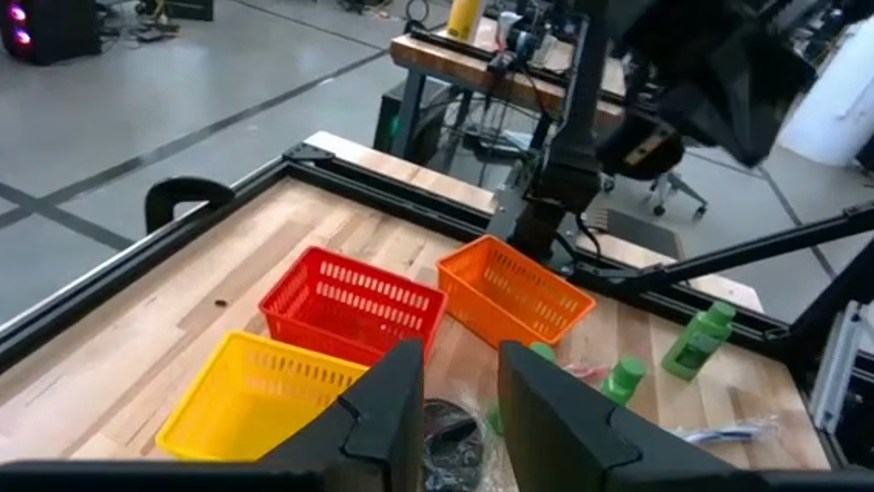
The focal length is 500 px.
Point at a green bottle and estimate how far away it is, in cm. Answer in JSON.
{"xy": [705, 336], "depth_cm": 53.3}
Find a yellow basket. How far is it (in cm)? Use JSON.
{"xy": [265, 386], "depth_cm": 41.3}
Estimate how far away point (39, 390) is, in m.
0.380
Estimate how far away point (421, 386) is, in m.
0.092
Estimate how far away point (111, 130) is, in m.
2.431
